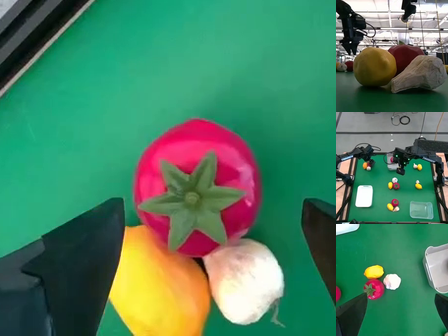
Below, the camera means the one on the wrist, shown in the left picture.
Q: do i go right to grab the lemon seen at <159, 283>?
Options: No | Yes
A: No
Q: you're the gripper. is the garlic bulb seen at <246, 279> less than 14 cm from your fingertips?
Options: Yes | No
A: Yes
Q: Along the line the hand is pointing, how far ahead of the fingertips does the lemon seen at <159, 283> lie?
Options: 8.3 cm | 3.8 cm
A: 3.8 cm
